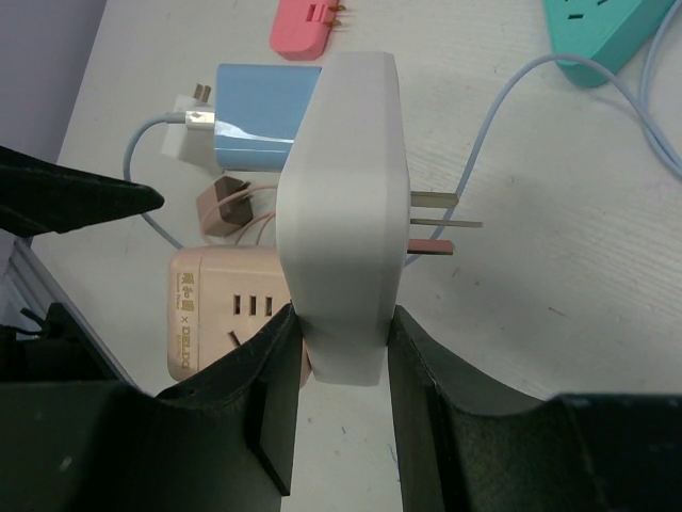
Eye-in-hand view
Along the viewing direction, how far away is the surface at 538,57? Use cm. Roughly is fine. about 25 centimeters
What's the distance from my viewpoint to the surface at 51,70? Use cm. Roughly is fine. about 61 centimeters
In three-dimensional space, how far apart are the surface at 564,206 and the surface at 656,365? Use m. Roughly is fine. about 0.09 meters
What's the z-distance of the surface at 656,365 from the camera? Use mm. about 208 millimeters
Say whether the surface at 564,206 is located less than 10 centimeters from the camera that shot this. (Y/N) N
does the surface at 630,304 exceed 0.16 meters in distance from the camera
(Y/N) Y
